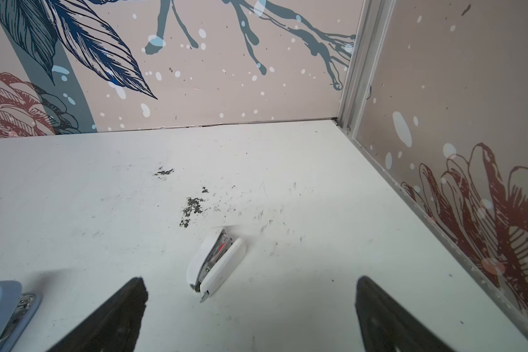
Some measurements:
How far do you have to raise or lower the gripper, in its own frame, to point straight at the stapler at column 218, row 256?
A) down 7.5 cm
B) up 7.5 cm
A) down 7.5 cm

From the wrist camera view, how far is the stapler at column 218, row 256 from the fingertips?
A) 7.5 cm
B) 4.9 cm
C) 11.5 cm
C) 11.5 cm

